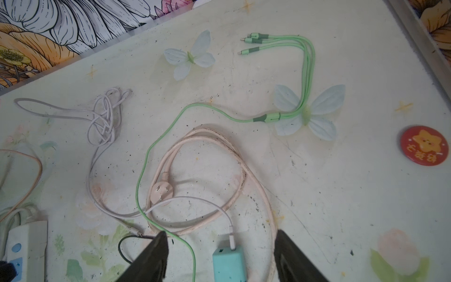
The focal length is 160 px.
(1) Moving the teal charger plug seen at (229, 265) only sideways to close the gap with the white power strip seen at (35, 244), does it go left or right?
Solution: left
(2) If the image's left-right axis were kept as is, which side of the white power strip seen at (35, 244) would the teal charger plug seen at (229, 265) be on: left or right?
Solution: right
